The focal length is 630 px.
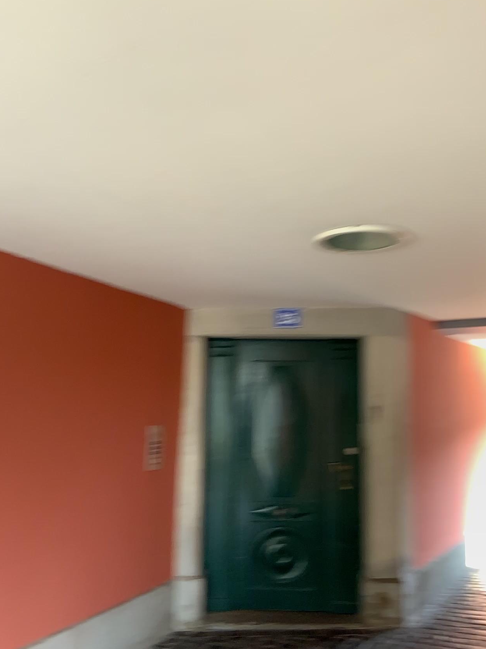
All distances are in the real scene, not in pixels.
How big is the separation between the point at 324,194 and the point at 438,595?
3472mm

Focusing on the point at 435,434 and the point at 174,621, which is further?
the point at 435,434

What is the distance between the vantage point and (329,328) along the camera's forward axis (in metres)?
4.35

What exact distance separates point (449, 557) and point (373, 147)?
393 cm

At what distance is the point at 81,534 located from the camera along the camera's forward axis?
10.6 ft

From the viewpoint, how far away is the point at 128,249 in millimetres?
2762

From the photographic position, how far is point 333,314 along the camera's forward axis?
13.8ft

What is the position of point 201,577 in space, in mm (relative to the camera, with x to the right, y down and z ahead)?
(-273, 1660, 4098)

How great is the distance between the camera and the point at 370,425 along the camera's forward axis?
163 inches

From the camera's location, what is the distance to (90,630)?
323 cm

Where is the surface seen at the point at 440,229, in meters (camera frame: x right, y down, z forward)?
(0.77, -0.37, 2.44)

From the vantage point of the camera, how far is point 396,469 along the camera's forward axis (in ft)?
13.5

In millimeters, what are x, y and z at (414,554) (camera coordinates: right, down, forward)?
(1170, 1564, 4241)

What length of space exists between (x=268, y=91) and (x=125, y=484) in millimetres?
2715

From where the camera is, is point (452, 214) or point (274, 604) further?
point (274, 604)

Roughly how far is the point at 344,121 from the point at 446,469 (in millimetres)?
3866

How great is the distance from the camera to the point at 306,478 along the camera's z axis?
432 centimetres

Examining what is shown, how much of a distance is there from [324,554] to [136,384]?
1753 mm

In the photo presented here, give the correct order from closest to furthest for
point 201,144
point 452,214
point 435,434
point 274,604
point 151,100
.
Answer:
1. point 151,100
2. point 201,144
3. point 452,214
4. point 274,604
5. point 435,434

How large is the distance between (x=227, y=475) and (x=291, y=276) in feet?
5.63

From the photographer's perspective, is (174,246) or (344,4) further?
(174,246)

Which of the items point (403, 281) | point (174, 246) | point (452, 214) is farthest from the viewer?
point (403, 281)

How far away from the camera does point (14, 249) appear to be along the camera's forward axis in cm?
280
